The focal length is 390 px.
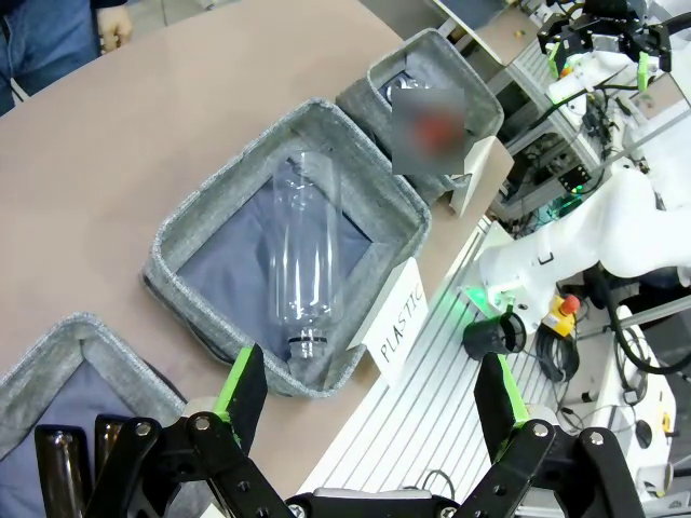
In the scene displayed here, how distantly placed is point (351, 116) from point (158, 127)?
0.272 m

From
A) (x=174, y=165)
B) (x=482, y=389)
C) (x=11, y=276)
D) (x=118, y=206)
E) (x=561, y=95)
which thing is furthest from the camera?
(x=561, y=95)

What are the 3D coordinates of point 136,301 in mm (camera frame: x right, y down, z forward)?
(-223, 39, 377)

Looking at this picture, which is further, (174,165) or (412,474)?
(412,474)

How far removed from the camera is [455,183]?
21.18 inches

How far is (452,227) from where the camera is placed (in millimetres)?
626

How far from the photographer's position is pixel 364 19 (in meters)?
0.725

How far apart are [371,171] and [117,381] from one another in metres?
0.378

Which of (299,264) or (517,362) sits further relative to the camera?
(517,362)

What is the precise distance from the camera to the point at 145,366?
0.278m

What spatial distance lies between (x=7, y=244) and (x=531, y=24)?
244.4 centimetres

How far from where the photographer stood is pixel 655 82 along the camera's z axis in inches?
65.44

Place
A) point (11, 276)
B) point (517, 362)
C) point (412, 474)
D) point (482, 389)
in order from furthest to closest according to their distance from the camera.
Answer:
point (517, 362) > point (412, 474) > point (11, 276) > point (482, 389)

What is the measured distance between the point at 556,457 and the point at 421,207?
42.2cm

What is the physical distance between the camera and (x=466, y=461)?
0.662m

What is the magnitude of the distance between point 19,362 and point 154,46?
0.482 meters

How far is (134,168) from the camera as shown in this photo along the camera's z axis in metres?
0.418

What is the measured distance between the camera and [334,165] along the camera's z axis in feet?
1.668

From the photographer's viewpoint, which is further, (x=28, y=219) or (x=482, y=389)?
(x=28, y=219)

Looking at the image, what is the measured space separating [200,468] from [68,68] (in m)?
0.715

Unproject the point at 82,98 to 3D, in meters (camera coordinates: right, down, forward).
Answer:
(-0.349, -0.221, 0.406)

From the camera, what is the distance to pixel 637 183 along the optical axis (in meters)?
0.519

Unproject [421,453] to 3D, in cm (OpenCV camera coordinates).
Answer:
(13.4, 33.2, 62.8)
